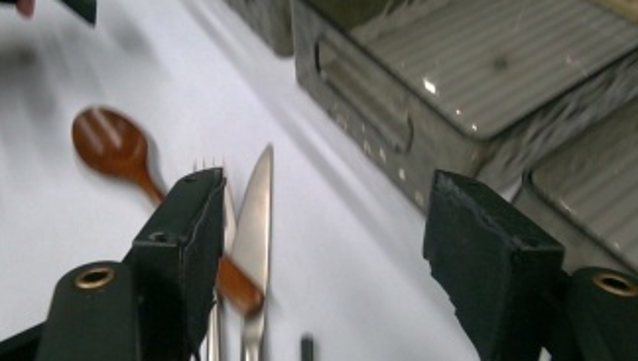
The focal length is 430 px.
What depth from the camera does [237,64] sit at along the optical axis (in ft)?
1.053

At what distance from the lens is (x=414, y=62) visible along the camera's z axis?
0.318m

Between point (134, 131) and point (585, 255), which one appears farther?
point (134, 131)

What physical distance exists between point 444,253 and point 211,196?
5.1 centimetres

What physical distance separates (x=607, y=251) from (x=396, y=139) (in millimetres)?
105

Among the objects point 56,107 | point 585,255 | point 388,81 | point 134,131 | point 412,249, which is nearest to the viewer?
point 585,255

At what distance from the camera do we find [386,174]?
255 millimetres

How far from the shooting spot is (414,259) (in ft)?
0.752

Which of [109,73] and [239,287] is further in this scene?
[109,73]

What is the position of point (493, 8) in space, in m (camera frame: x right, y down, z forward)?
(0.140, -0.138, 0.352)

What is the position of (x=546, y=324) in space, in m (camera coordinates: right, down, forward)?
(0.037, 0.023, 0.074)

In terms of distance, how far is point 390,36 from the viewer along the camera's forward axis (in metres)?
0.336

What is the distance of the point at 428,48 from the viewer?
0.326 m

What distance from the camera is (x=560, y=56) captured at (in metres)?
0.316

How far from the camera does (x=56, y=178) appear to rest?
0.865 feet

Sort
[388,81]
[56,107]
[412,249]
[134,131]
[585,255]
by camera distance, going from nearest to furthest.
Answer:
[585,255] → [388,81] → [412,249] → [134,131] → [56,107]

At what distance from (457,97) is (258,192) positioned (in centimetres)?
15.0

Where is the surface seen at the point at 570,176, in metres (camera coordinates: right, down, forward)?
(0.128, -0.002, 0.229)

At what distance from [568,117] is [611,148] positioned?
7.3 centimetres

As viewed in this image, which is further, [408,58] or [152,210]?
[408,58]

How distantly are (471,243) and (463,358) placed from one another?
0.463ft

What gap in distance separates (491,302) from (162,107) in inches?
10.73

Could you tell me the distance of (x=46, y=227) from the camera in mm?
243
